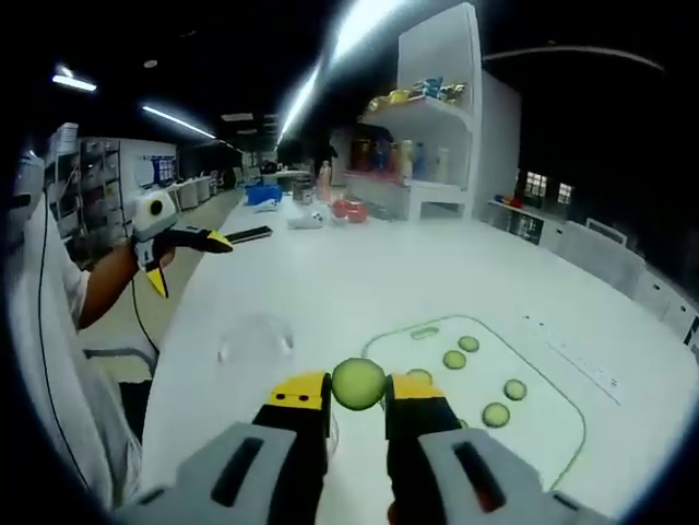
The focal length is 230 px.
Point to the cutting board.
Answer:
(553,432)

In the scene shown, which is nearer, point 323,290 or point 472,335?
point 472,335

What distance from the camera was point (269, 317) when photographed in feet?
1.06

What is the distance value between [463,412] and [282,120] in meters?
6.79

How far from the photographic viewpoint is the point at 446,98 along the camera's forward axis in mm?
824

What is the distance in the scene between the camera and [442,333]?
0.31 metres

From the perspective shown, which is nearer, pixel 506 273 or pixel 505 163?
pixel 506 273

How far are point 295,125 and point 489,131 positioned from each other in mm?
5130

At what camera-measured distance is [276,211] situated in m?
1.00

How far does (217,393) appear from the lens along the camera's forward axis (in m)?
0.19

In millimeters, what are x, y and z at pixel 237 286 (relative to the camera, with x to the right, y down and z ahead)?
(-238, 44, 395)

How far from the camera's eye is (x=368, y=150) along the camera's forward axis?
4.124 feet

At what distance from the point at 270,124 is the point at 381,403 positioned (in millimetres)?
6816

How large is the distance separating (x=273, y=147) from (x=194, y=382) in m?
7.03

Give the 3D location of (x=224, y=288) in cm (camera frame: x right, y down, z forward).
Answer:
(-26.3, 4.8, 38.3)

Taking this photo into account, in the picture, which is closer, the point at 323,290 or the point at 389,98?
the point at 323,290

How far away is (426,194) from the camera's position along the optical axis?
2.925ft

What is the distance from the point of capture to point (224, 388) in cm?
19.6
